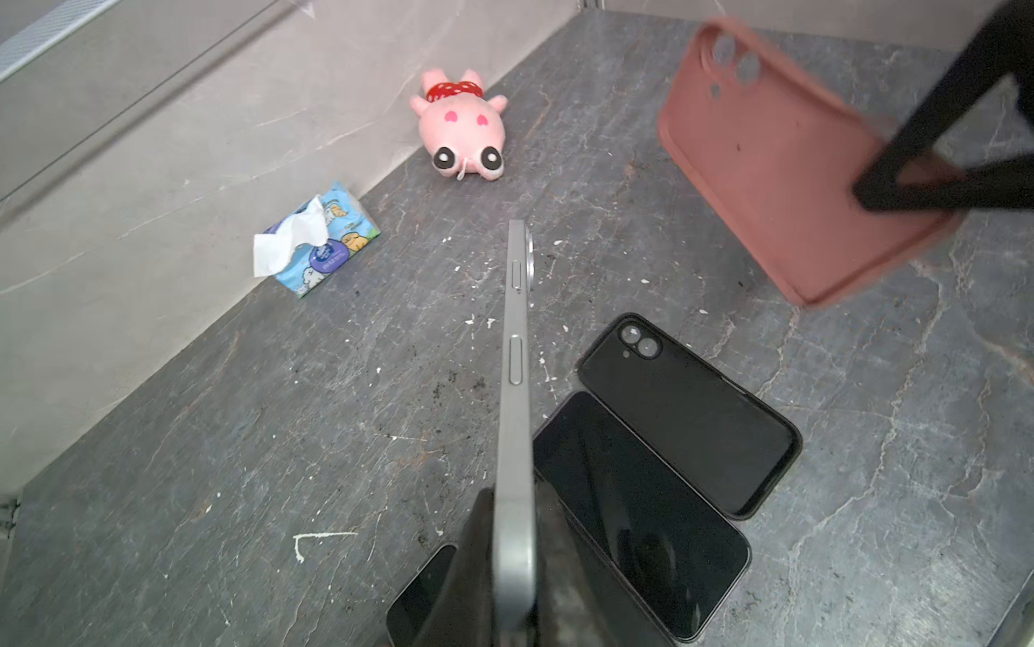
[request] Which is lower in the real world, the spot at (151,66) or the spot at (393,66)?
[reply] the spot at (393,66)
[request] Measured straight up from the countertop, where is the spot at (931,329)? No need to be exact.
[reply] about 0 centimeters
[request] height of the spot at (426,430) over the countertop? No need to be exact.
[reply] about 0 centimeters
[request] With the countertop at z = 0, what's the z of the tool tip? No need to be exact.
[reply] about 20 centimeters
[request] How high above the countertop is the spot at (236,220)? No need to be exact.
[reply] about 7 centimeters
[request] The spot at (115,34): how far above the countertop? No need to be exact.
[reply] about 27 centimeters
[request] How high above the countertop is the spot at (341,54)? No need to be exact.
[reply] about 15 centimeters
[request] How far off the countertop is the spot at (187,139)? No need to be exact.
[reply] about 17 centimeters
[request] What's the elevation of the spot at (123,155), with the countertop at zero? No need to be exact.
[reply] about 19 centimeters
